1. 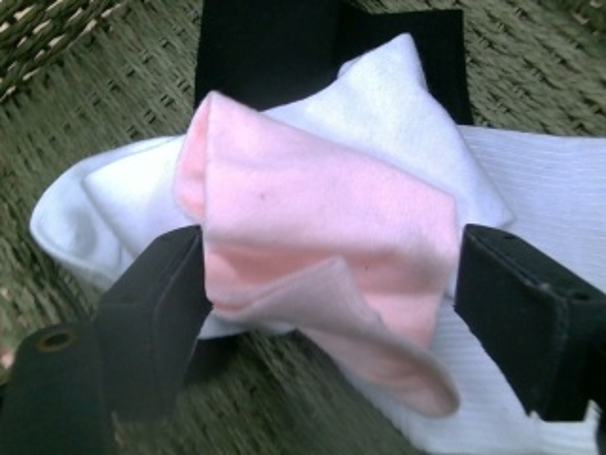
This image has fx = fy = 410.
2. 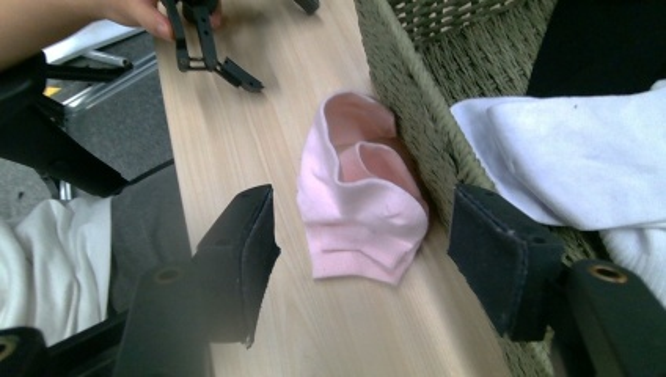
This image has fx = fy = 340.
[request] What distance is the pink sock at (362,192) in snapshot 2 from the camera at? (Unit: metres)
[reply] 0.194 m
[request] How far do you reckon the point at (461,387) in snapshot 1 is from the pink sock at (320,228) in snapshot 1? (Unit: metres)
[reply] 0.081 m
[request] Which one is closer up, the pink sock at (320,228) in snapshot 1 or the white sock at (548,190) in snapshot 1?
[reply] the pink sock
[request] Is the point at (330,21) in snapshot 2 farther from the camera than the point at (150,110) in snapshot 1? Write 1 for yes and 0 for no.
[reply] 1
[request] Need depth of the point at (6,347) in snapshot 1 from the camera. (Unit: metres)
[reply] 0.122 m
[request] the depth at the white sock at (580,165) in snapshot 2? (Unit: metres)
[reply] 0.196 m
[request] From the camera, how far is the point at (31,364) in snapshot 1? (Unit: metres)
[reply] 0.057 m
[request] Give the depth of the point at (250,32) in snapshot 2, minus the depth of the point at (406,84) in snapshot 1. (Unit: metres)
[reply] 0.190 m
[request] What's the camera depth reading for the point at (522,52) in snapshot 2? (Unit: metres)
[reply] 0.256 m
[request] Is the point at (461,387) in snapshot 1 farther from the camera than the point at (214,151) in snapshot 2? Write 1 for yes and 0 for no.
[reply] 0
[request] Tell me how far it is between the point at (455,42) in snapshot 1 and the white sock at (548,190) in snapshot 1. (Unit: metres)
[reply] 0.071 m
